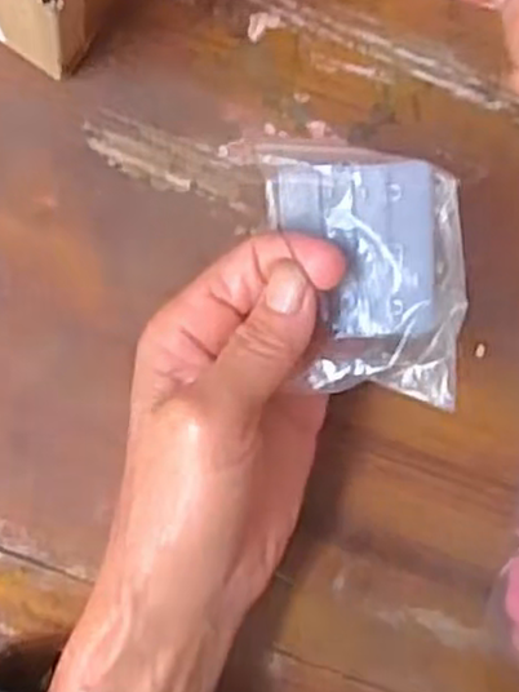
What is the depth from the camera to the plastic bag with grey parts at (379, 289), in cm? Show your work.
Opposite edges: (342, 149), (342, 392)
Physical size parallel to the image plane ≈ 7.8 cm
Apparent size = 392 − 149 = 243 px
Focal length ≈ 900 px
Depth = focal length × physical size ÷ apparent size = 900 × 7.8 ÷ 243 = 28.9 cm
